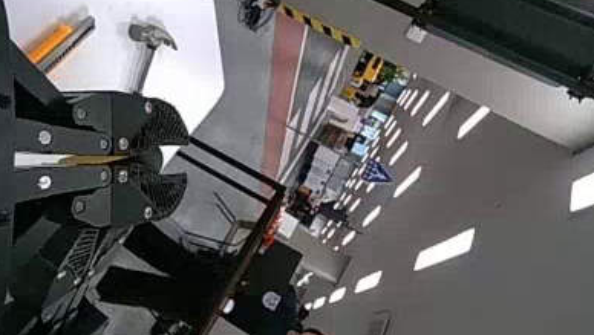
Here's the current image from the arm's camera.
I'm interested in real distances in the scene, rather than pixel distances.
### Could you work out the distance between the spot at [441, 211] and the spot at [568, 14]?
around 3.62 meters

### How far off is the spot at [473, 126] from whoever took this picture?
around 5.06 meters

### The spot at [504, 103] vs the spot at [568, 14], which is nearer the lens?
the spot at [568, 14]

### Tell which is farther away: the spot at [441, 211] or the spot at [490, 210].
the spot at [441, 211]

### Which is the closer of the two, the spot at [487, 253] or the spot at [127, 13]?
the spot at [127, 13]

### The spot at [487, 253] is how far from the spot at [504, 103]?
around 1.43 meters

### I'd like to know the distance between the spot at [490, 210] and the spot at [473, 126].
around 2.06 meters

